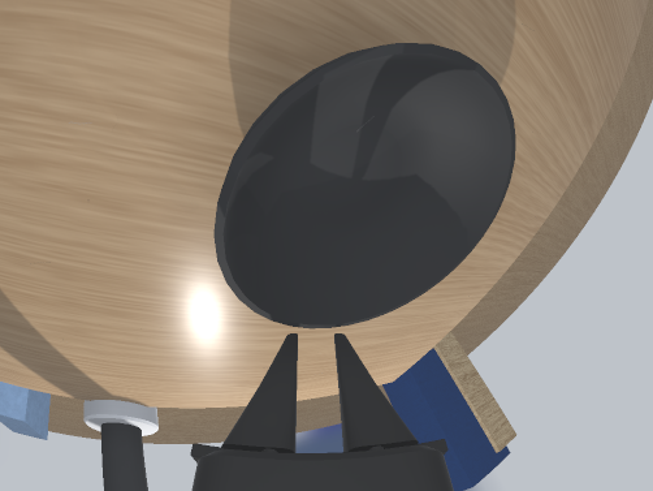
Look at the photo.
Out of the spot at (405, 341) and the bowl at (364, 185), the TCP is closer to the bowl.
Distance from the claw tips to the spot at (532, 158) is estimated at 208 millimetres.
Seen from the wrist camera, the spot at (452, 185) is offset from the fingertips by 74 millimetres to the right.
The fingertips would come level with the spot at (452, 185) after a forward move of 32 millimetres.
